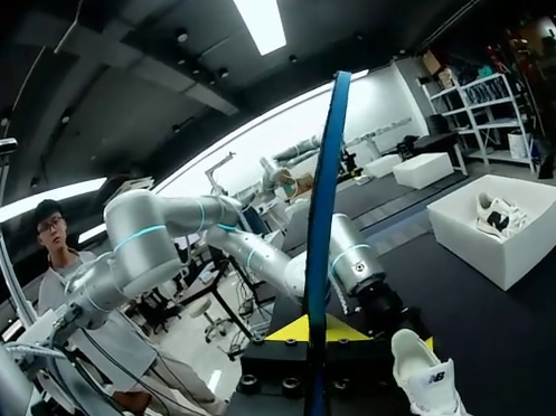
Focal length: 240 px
farther from camera: point (292, 180) than the shoe @ (435, 403)? Write 1 for yes and 0 for no.

1

Is point (359, 63) less than 7 m out from the lens? Write 1 for yes and 0 for no.

1

Judge whether point (317, 109) lies more than 9 m away from the camera. Write 1 for yes and 0 for no.

0

i need the depth for point (401, 324)
I need it in m. A rough figure will do. Just the number.

0.4

For this image, determine the depth of point (210, 46). I need it in m. A rough figure will do. Just the number.

2.6

